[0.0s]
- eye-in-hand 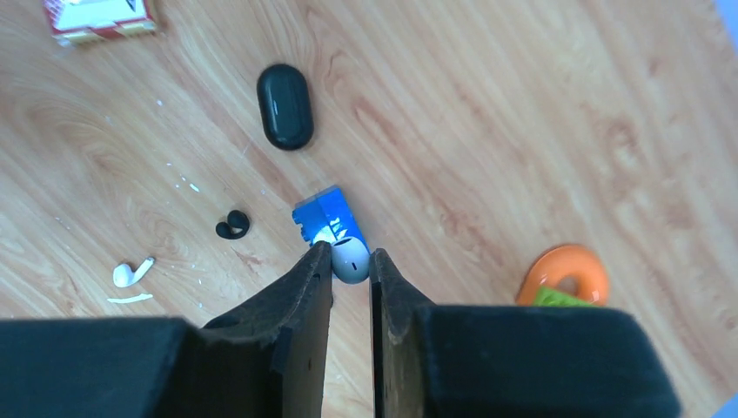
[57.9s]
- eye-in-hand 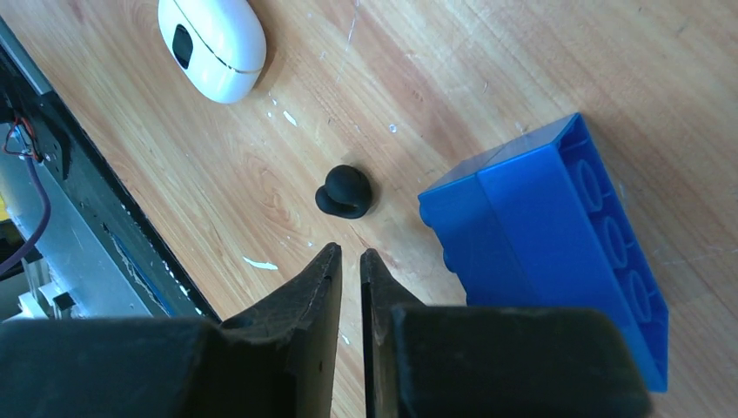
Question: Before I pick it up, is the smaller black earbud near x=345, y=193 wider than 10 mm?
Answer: yes

